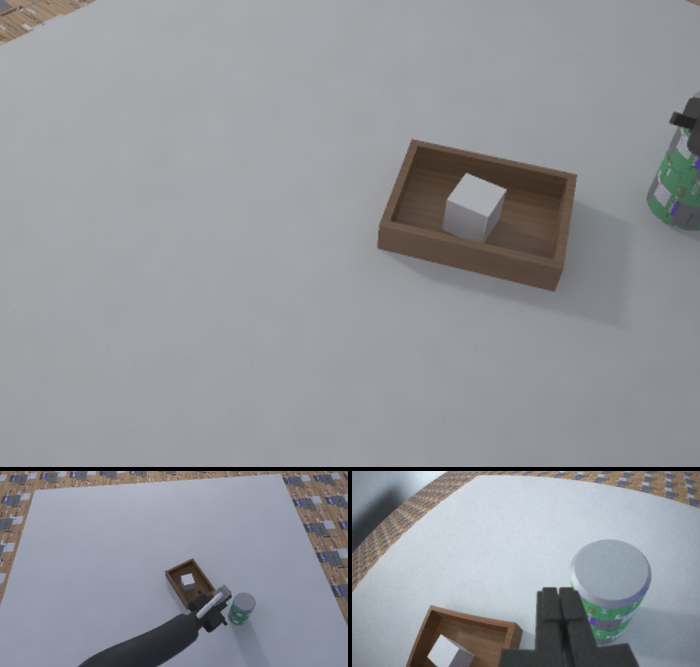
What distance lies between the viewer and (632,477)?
147.4 centimetres

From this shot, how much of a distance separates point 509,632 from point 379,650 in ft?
1.080

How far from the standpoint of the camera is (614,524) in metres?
0.313

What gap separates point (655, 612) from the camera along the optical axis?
0.193m

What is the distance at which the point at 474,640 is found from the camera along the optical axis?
0.245 metres

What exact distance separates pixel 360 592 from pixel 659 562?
2.719 ft

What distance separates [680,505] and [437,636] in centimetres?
58.2

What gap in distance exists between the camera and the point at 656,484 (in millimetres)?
1308

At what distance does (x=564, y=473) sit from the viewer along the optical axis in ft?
6.139

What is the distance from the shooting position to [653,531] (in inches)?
10.75

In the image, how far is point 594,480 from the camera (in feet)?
5.251

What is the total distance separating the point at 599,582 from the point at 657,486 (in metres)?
1.901

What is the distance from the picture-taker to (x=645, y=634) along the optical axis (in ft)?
0.598

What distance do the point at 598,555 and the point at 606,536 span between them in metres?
0.196

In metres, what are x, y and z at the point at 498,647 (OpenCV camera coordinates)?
(-0.040, 0.109, 0.230)

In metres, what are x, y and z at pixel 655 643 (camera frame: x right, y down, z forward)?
(0.160, 0.100, 0.170)

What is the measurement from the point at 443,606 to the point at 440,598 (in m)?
0.021

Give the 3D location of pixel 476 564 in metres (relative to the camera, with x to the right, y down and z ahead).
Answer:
(-0.101, -0.009, 0.350)
